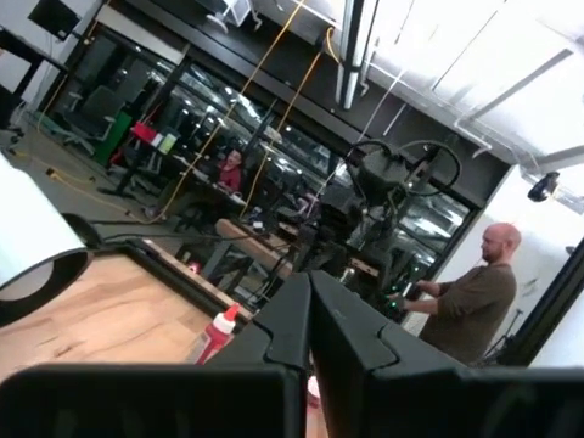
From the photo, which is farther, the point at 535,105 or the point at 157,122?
the point at 157,122

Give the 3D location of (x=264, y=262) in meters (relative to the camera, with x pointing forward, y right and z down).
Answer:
(2.258, -0.160, 0.248)

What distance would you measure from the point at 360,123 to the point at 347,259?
4.300 metres

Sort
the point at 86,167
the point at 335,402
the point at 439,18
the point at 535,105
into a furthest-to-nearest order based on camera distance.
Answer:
the point at 86,167
the point at 535,105
the point at 439,18
the point at 335,402

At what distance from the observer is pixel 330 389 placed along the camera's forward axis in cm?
8.0

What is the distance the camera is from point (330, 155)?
15.280 feet

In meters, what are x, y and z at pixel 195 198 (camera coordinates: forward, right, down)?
(4.680, -1.162, -0.239)

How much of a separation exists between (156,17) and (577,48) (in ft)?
14.162

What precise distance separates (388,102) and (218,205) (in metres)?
2.319

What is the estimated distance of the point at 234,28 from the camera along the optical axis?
4.719 metres

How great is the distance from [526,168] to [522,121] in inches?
21.77

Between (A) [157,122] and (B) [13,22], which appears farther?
(A) [157,122]

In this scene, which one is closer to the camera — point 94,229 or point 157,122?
point 94,229

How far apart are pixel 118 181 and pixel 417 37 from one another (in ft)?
11.992

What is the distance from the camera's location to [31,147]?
14.081 ft

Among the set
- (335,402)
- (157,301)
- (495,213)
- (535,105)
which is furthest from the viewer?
(495,213)

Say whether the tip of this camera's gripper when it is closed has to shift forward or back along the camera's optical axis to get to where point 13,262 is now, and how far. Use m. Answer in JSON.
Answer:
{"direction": "forward", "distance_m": 0.172}

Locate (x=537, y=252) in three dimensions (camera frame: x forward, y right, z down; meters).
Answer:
(4.149, 2.525, 0.346)

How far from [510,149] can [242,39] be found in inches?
129.16

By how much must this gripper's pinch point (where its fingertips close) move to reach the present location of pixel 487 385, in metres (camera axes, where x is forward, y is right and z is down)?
(-0.075, 0.012, -0.006)

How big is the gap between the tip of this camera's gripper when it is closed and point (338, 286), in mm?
17

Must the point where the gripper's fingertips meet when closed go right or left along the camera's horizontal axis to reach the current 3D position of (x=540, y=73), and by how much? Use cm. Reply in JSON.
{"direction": "right", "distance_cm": 208.2}

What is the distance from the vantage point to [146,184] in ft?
15.390

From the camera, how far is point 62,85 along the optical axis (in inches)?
185.57

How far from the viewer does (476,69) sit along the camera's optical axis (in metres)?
3.775

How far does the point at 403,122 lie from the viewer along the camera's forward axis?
4617 millimetres

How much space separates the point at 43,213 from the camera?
320 mm
